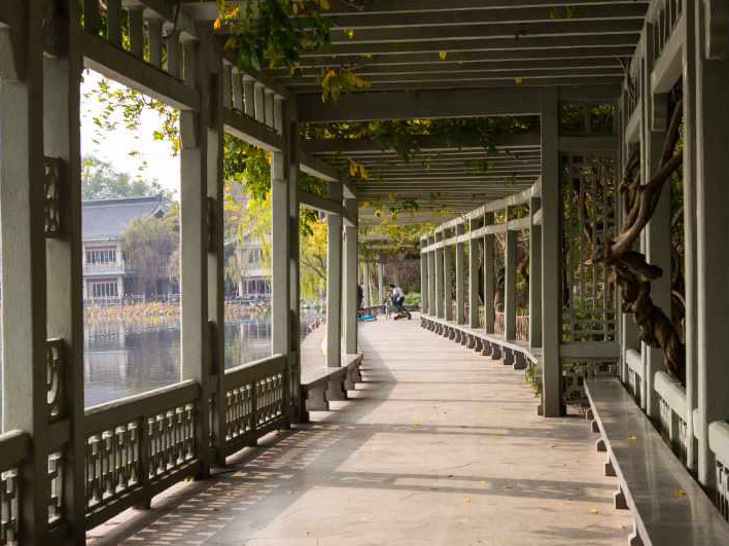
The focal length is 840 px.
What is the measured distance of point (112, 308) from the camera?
1156 inches

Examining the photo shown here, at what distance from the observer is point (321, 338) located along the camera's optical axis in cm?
2545

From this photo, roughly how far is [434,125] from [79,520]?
852cm

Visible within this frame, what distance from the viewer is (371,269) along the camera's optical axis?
56.2 meters

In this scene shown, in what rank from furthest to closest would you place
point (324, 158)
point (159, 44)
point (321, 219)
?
point (321, 219)
point (324, 158)
point (159, 44)

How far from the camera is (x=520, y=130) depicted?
12.5m

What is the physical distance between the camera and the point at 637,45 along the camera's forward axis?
7.76 metres

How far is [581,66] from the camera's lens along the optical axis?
8.75 m

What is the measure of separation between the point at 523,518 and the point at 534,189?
364 inches

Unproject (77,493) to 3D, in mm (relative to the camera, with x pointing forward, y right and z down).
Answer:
(4890, -1656, 1276)

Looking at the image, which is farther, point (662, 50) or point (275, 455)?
point (275, 455)

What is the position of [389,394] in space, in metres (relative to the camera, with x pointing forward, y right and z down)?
(12.86, 0.39, 1.88)

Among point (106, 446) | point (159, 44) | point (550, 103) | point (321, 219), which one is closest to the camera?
point (106, 446)

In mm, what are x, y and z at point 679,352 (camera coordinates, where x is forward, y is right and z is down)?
(5725, 2196, 553)

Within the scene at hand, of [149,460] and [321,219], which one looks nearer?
[149,460]

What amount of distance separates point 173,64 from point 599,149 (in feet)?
17.5

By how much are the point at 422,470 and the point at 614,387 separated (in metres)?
2.19

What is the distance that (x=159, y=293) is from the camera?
26071mm

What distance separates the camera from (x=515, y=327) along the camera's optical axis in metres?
18.3

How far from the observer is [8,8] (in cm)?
441

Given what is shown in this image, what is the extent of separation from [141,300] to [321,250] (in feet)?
23.8

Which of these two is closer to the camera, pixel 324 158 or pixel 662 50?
pixel 662 50

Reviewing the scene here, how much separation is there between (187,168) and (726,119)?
14.7 ft
